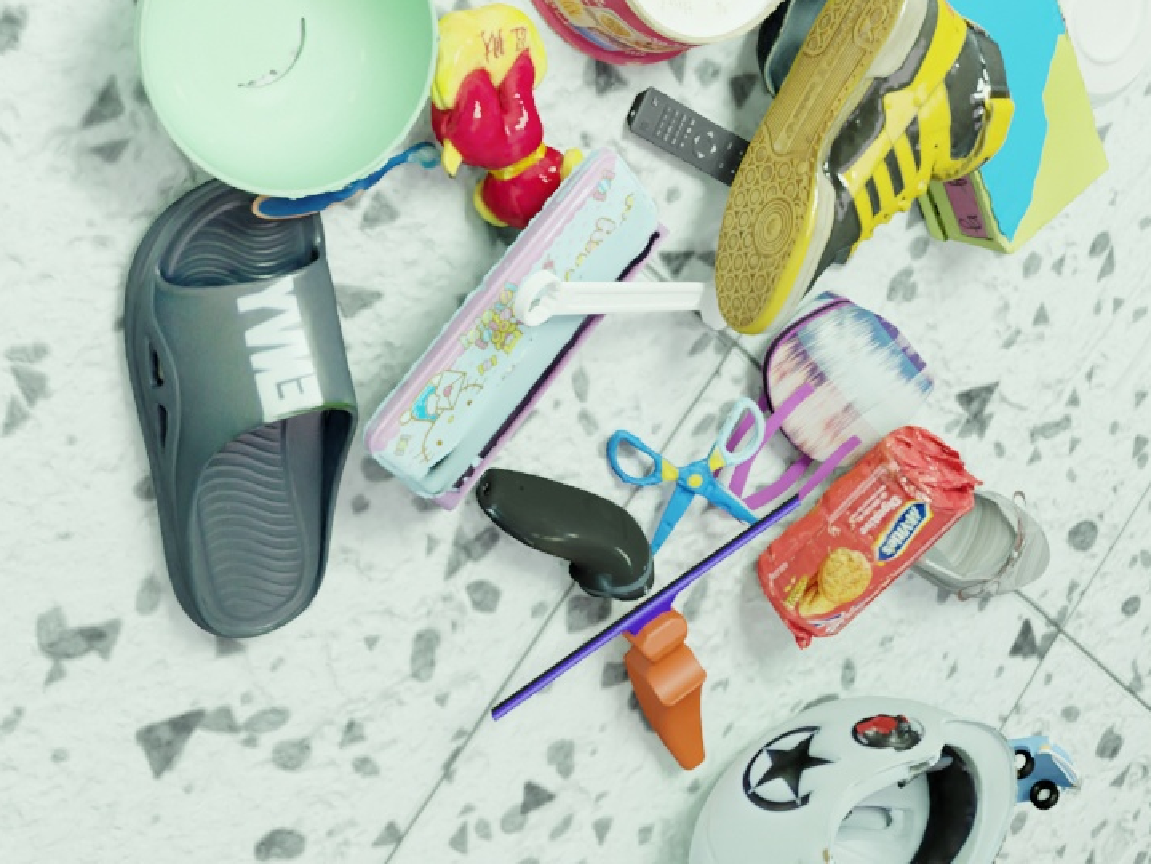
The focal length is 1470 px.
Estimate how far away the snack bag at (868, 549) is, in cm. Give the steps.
Edge pixels: (775, 612), (952, 448)
Actual size parallel to the image plane ≈ 16.9 cm
Size in pixels = √((952 − 775)² + (612 − 448)²) = 241 px
Distance = focal length × actual size ÷ size in pixels = 1470 × 16.9 ÷ 241 = 103.1 cm
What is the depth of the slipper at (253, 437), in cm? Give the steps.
Edge pixels: (201, 185), (285, 626)
Actual size parallel to the image plane ≈ 23.7 cm
Size in pixels = √((285 − 201)² + (626 − 185)²) = 449 px
Distance = focal length × actual size ÷ size in pixels = 1470 × 23.7 ÷ 449 = 77.6 cm
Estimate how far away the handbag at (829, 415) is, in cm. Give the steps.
Edge pixels: (727, 488), (922, 359)
Actual size parallel to the image plane ≈ 16.3 cm
Size in pixels = √((922 − 727)² + (488 − 359)²) = 234 px
Distance = focal length × actual size ÷ size in pixels = 1470 × 16.3 ÷ 234 = 102.4 cm
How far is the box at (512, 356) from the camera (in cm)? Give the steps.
Edge pixels: (636, 175), (399, 480)
Actual size parallel to the image plane ≈ 22.1 cm
Size in pixels = √((636 − 399)² + (480 − 175)²) = 386 px
Distance = focal length × actual size ÷ size in pixels = 1470 × 22.1 ÷ 386 = 84.2 cm
